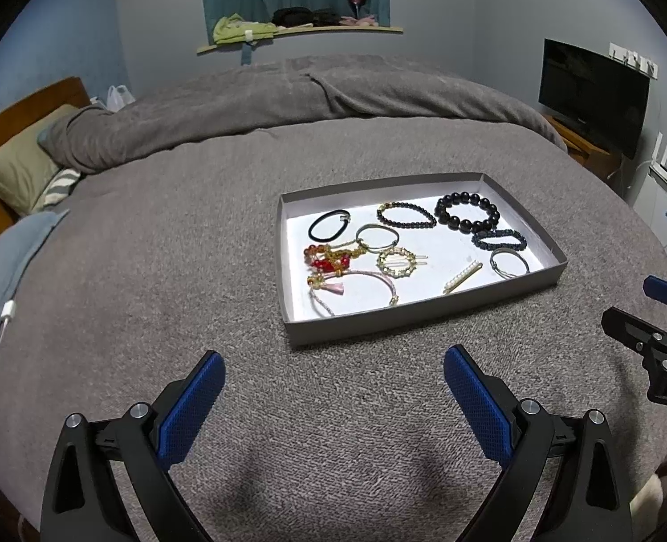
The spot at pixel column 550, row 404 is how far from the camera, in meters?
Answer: 0.150 meters
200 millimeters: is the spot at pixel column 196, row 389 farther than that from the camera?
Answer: No
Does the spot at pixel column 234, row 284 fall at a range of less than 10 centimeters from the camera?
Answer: No
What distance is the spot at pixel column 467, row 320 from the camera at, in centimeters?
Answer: 21.7 centimeters
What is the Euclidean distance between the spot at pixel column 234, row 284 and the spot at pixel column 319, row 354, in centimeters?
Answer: 12.5 centimeters
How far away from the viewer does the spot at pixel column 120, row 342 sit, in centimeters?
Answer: 22.8 centimeters
